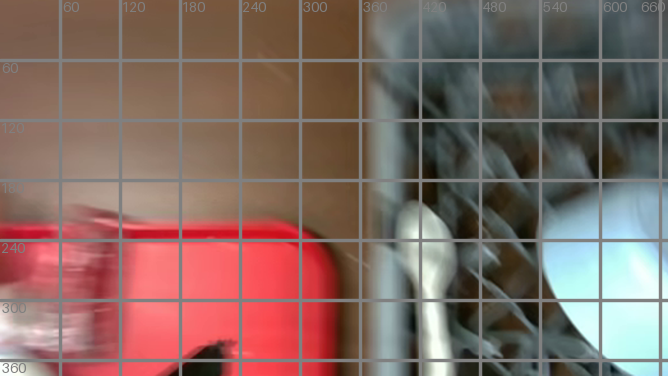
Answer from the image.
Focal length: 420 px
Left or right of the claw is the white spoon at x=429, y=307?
Relative to the gripper, the white spoon at x=429, y=307 is on the right.
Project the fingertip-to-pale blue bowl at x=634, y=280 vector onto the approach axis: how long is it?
Along where the gripper points, the separation between its tips and the pale blue bowl at x=634, y=280 is 10.4 cm.
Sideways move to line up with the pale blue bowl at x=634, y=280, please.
Seen from the wrist camera, the pale blue bowl at x=634, y=280 is offset from the fingertips by 14.9 cm to the right.
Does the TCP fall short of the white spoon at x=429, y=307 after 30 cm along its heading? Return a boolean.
False
